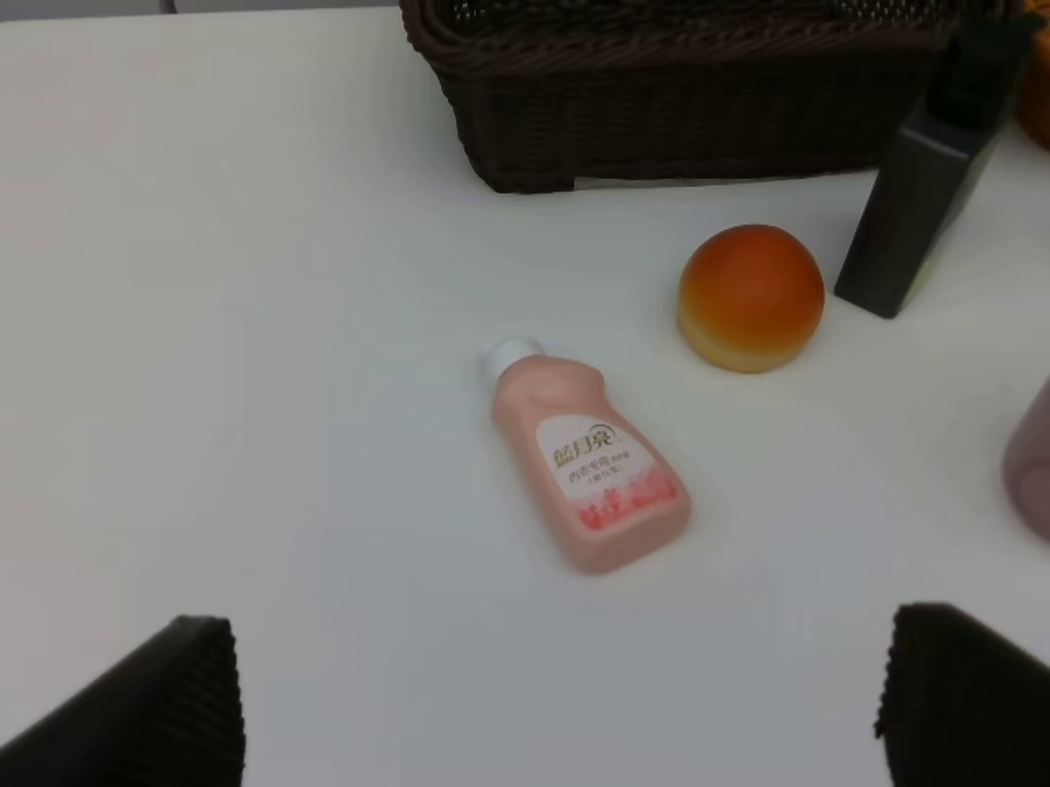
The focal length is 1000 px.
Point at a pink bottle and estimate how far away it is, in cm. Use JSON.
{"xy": [614, 500], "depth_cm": 39.9}
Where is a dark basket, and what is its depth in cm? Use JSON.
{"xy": [566, 90], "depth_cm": 48.8}
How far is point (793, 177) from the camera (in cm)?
55.5
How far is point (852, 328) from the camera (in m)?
0.494
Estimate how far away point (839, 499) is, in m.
0.438
